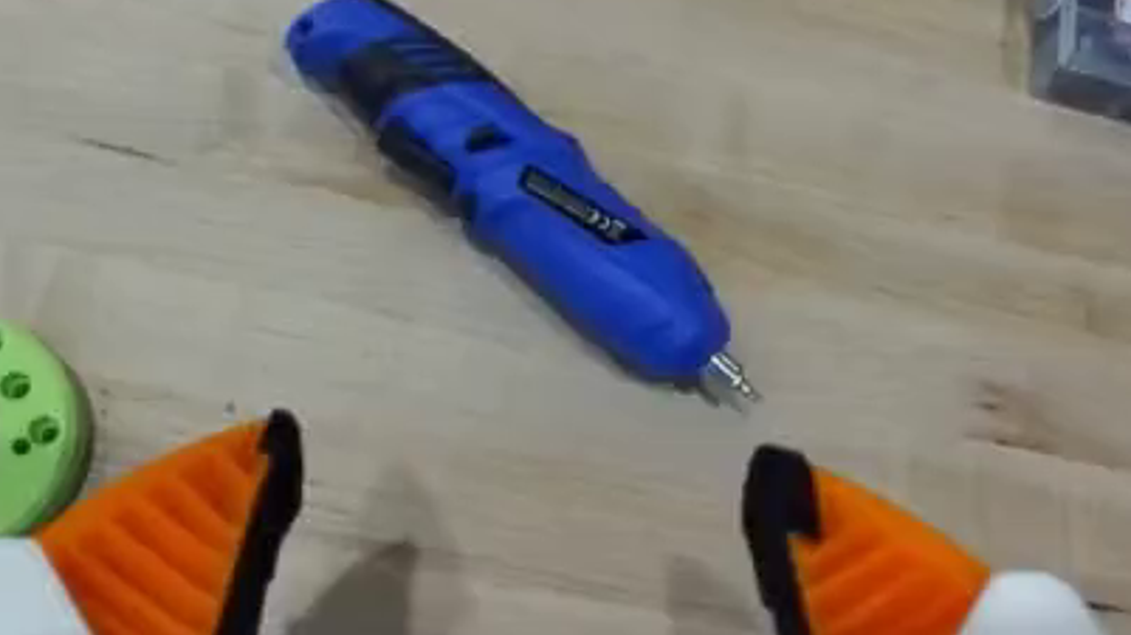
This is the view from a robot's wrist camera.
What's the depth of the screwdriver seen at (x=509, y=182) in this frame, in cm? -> About 37.4 cm from the camera.
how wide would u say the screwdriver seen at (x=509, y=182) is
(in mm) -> I'd estimate 51 mm.
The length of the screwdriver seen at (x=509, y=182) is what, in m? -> It's about 0.224 m long.
